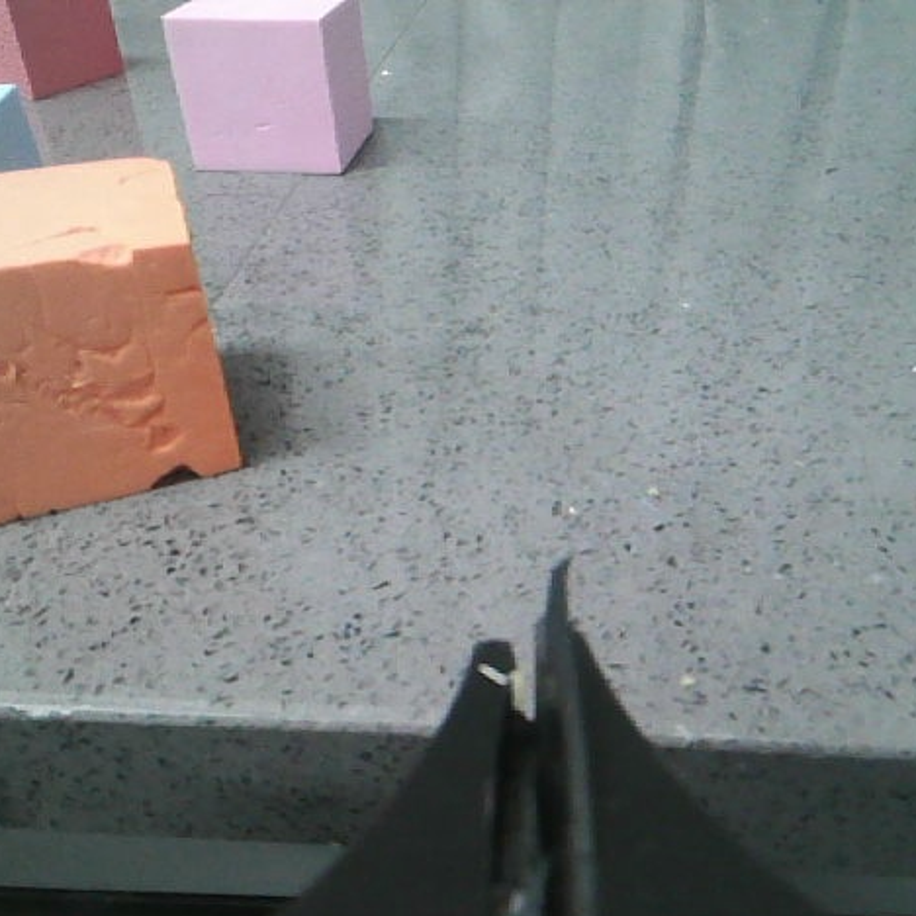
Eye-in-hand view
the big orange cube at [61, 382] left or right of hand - Left
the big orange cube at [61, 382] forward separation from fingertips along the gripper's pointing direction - 9.9 centimetres
